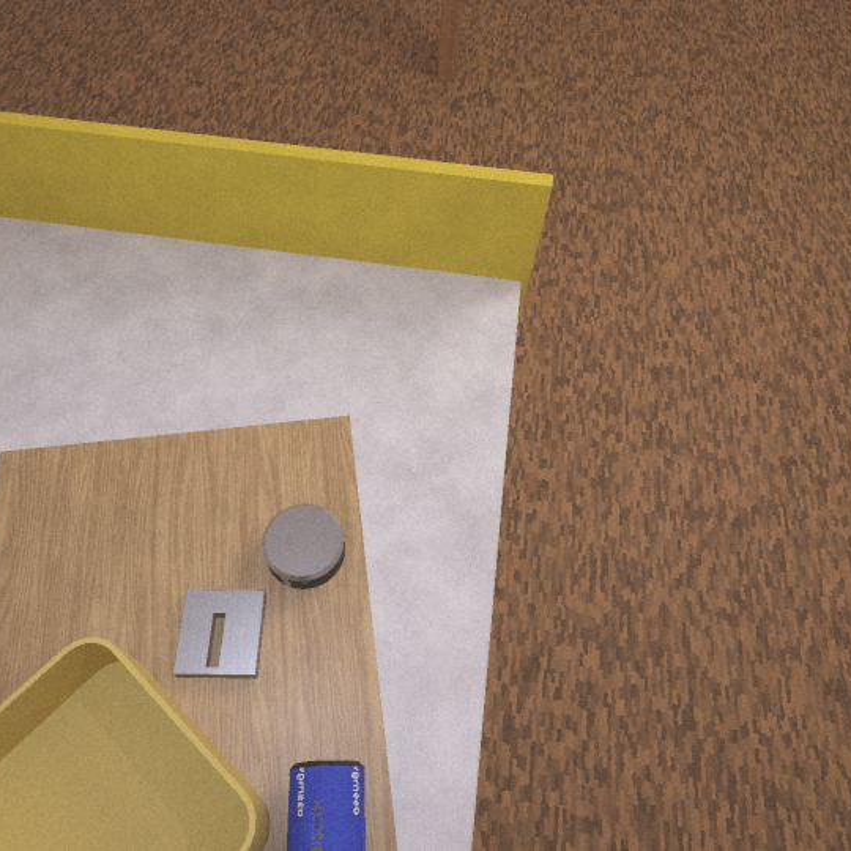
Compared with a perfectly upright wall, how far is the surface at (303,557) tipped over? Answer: 90 deg
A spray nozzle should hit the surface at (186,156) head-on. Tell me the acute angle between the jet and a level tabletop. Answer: 0 deg
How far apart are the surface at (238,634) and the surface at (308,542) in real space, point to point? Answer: 11.1 cm
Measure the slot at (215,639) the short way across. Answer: 1.3 cm
